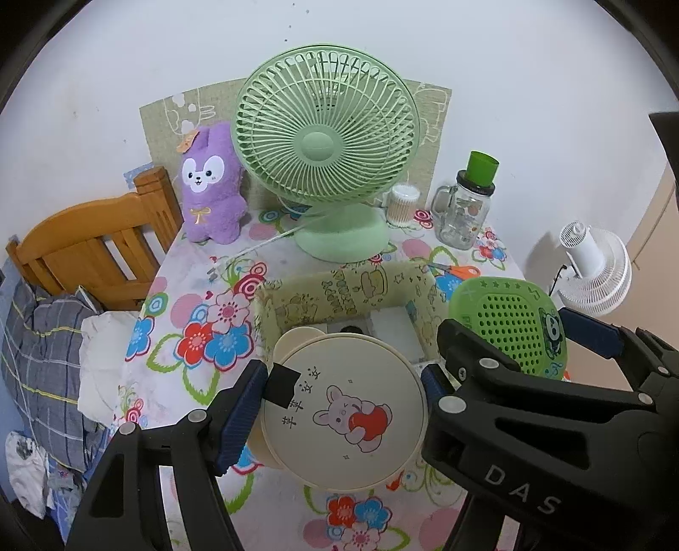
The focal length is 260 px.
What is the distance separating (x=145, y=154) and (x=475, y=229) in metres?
0.673

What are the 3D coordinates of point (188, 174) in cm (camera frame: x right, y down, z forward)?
(-27.0, -21.3, 36.2)

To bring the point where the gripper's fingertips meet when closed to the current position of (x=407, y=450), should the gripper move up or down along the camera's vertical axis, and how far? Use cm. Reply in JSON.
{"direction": "down", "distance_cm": 3.2}

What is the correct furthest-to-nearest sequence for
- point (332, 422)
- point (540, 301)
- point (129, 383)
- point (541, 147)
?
point (541, 147) > point (129, 383) > point (540, 301) > point (332, 422)

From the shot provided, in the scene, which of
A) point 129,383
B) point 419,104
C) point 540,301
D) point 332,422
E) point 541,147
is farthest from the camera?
point 541,147

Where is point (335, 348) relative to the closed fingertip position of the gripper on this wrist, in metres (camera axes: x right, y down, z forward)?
(-0.003, -0.011, -0.015)

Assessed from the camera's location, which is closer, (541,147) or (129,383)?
(129,383)

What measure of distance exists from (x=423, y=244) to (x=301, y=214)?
0.236 m

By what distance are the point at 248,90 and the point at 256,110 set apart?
0.028 m

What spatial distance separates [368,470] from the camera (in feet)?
0.301

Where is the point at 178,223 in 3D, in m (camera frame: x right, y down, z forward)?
(-0.364, -0.162, 0.477)

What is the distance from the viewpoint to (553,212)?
1.850 feet

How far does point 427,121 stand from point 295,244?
0.350 m

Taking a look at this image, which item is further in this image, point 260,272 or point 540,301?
point 260,272

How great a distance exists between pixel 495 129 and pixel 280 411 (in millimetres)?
608

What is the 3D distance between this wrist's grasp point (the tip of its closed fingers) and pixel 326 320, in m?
0.196

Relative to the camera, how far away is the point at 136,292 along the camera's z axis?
0.615 metres

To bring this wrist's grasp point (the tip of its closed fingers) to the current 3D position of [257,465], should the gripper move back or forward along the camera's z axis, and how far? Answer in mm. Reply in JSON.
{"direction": "forward", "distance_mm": 101}

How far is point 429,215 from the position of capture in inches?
20.99

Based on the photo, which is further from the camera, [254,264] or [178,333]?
[254,264]

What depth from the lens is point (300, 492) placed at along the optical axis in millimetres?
217

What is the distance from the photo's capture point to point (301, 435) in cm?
9.8

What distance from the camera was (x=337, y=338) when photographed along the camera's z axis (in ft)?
0.387

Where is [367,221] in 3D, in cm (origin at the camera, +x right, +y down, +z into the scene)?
(4.5, -13.8, 46.3)

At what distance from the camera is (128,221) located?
1.445 feet

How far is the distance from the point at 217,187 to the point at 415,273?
0.345m

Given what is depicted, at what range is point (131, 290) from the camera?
2.000 ft
